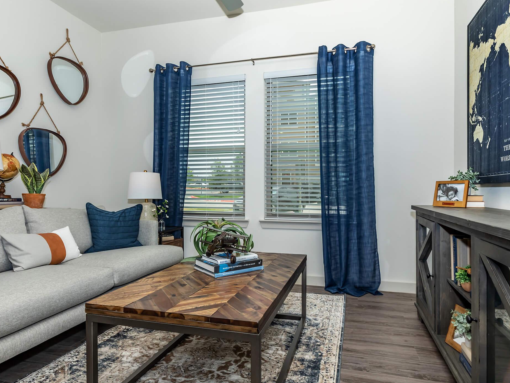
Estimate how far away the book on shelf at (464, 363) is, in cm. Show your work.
Edge pixels: (459, 354), (470, 371)
Actual span ≈ 9.1 cm
Apparent span = √((470 - 459)² + (371 - 354)²) = 20 px
Focal length ≈ 360 px
Distance from the camera = focal length · actual span / apparent span = 360 · 9.1 / 20 = 163.8 cm
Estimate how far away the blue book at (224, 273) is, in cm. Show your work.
Edge pixels: (194, 268), (263, 267)
Actual span ≈ 36.8 cm
Apparent span = √((263 - 194)² + (268 - 267)²) = 69 px
Distance from the camera = focal length · actual span / apparent span = 360 · 36.8 / 69 = 192.0 cm
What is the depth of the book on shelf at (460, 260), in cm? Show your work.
Edge pixels: (458, 236), (458, 285)
Actual span ≈ 24.9 cm
Apparent span = 285 - 236 = 49 px
Distance from the camera = focal length · actual span / apparent span = 360 · 24.9 / 49 = 182.9 cm
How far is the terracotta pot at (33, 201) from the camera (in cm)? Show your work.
Edge pixels: (22, 196), (45, 197)
Actual span ≈ 18.2 cm
Apparent span = √((45 - 22)² + (197 - 196)²) = 23 px
Distance from the camera = focal length · actual span / apparent span = 360 · 18.2 / 23 = 284.9 cm
